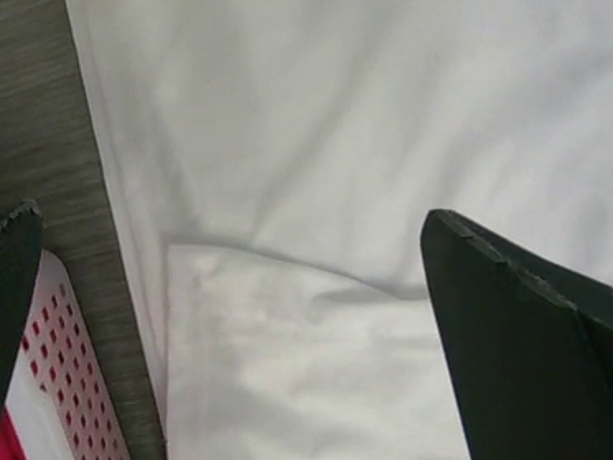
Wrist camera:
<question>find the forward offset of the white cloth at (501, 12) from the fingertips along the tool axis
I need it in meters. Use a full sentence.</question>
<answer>Along the tool axis, the white cloth at (501, 12) sits beyond the tool tip by 0.121 meters.</answer>
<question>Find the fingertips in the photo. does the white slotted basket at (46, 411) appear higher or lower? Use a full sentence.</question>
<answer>The white slotted basket at (46, 411) is lower in the photo.</answer>
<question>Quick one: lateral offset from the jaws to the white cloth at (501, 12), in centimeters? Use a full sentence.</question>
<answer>Seen from the wrist camera, the white cloth at (501, 12) is offset from the fingertips by 10.5 centimeters to the right.</answer>
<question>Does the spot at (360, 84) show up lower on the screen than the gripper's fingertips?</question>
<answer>No.</answer>
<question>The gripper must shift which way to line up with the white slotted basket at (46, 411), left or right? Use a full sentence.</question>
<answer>The white slotted basket at (46, 411) is positioned to the gripper's left.</answer>
